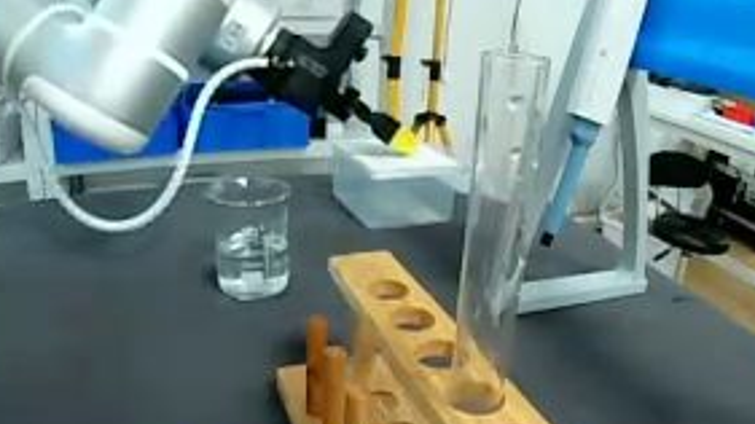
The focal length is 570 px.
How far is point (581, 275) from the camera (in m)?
0.52
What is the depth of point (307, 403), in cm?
29.5
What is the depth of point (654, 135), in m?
3.01
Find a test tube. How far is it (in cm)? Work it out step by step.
Location: (503, 213)
Edge pixels: (464, 229), (534, 236)
Apparent size = sqrt((534 - 464)^2 + (236 - 229)^2) = 70 px
Real size: about 2.3 cm
Depth = focal length * real size / apparent size = 570 * 2.3 / 70 = 18.7 cm
